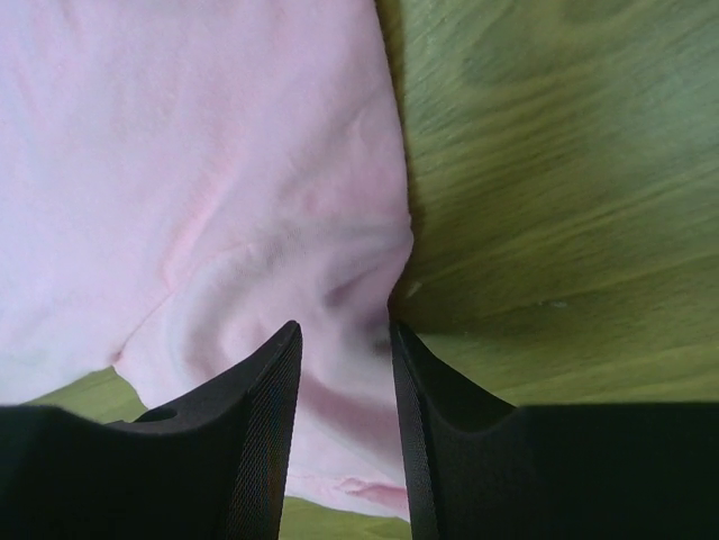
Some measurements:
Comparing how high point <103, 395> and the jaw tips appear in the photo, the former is lower.
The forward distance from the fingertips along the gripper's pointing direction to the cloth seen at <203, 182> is 1.6 in.
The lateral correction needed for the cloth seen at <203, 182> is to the left.
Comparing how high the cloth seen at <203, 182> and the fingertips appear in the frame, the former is higher.
